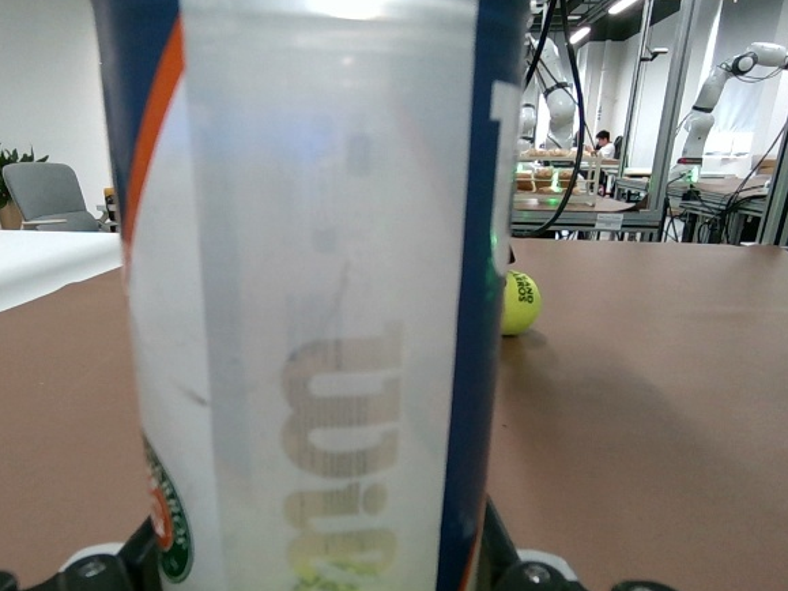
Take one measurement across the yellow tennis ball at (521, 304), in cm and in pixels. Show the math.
Physical span: about 5.7 cm
Edges: (519, 333), (525, 275)
Span in the image = sqrt((525 - 519)^2 + (333 - 275)^2) = 58 px
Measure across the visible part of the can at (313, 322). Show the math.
Physical span: about 6.0 cm
Edges: (131, 322), (498, 322)
Span in the image = 498 - 131 = 367 px
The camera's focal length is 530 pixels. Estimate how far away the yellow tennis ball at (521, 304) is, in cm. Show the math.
Depth = focal length * physical span / span in the image = 530 * 5.7 / 58 = 52.1 cm
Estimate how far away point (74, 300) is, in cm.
66.7
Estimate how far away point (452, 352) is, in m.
0.084
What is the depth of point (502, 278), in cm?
9.0
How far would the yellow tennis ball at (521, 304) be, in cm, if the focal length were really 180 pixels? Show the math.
Depth = focal length * physical span / span in the image = 180 * 5.7 / 58 = 17.7 cm
